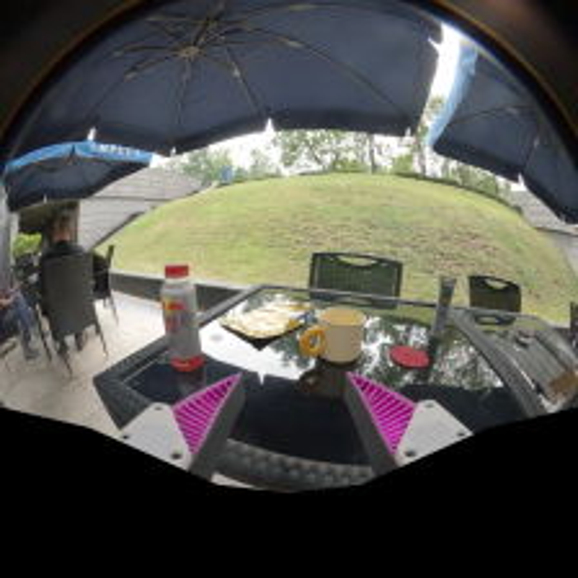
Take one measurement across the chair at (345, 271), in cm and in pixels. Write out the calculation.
True span ≈ 47.8 cm
Edge pixels: (309, 267), (402, 278)
Apparent span = √((402 - 309)² + (278 - 267)²) = 94 px
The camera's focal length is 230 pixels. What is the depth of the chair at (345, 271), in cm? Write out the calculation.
Distance from the camera = focal length × true span / apparent span = 230 × 47.8 / 94 = 117.0 cm
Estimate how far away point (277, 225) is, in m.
4.017
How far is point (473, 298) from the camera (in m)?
0.837
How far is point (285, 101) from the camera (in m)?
1.430
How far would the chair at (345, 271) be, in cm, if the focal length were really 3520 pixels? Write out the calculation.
Distance from the camera = focal length × true span / apparent span = 3520 × 47.8 / 94 = 1790.0 cm
